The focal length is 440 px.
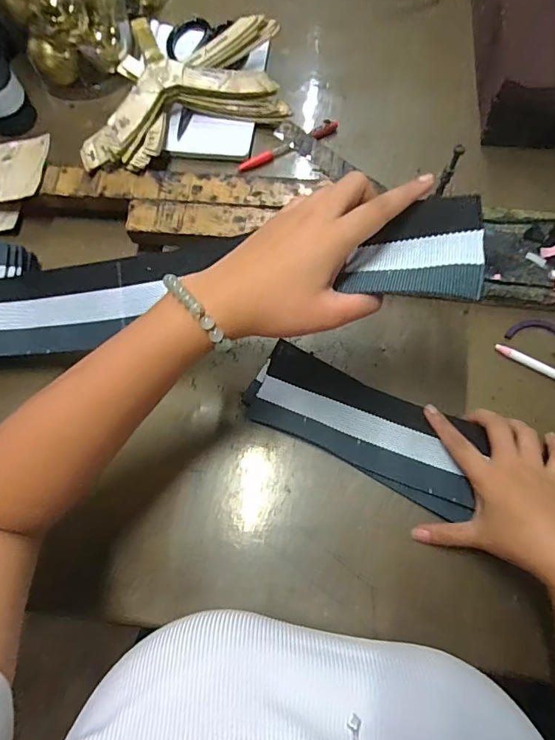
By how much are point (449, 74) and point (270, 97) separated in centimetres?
23.7

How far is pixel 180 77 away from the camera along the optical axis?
0.53 m

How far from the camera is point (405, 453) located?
15.82 inches

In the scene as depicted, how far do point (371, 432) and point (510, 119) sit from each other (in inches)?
15.28

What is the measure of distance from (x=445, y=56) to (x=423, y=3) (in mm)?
102

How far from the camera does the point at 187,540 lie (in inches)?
15.60

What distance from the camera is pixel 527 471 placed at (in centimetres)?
34.3

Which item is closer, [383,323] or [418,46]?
[383,323]

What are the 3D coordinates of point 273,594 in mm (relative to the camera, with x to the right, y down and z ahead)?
(-3, 196, 377)

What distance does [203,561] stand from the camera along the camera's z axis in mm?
390

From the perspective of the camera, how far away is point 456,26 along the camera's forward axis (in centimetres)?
60.5

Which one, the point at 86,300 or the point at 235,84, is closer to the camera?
the point at 86,300

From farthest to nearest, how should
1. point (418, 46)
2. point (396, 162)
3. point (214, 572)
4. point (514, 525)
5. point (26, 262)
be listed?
point (418, 46), point (396, 162), point (26, 262), point (214, 572), point (514, 525)

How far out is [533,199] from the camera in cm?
51.8

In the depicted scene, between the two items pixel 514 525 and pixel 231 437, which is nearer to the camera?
pixel 514 525

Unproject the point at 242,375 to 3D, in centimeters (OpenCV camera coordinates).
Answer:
(-3.5, 0.6, 44.8)

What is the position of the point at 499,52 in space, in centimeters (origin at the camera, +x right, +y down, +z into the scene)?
(25.1, -35.5, 51.0)

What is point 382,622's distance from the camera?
36.0 centimetres

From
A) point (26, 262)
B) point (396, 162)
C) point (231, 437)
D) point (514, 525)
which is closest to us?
point (514, 525)

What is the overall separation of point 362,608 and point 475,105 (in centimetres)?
58.2

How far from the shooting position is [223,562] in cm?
38.9

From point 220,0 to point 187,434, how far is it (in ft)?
2.02

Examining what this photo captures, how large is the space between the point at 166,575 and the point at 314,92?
22.50 inches
